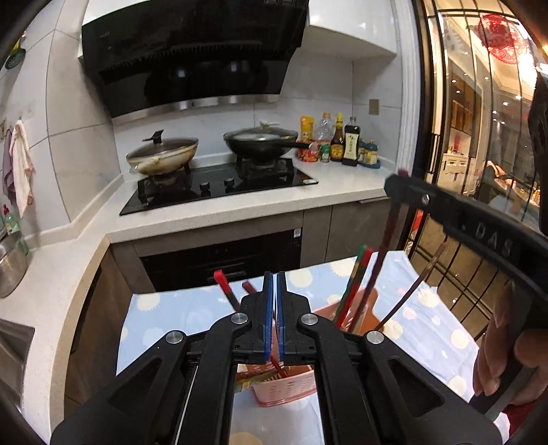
The distance between the camera and the white counter @ (240, 209) comes out to 626 millimetres.
Measured from the camera, the pink slotted basket @ (284, 390) is 188 millimetres away.
Taking depth into account, the spot at pixel (341, 128) and the white counter @ (240, 209) are 762 millimetres apart.
The distance between the camera and the spot at pixel (257, 152) comes out to 795 millimetres.
From where the picture was taken, the spot at pixel (408, 84) is about 695 millimetres away.
The distance between the camera and the blue dotted tablecloth @ (178, 308) comes out to 363 millimetres.
